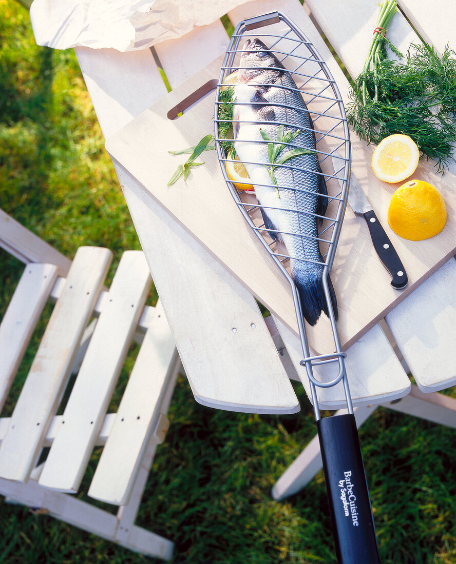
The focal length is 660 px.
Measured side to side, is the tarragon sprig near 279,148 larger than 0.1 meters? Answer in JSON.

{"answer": false}

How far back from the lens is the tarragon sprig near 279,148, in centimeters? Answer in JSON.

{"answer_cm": 80.6}

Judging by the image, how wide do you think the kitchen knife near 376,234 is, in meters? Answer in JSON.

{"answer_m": 0.018}

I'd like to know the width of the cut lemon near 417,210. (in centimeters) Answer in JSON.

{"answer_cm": 6.9}

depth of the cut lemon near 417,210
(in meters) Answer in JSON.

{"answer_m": 0.771}

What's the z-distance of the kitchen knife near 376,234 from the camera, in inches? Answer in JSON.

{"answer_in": 31.5}

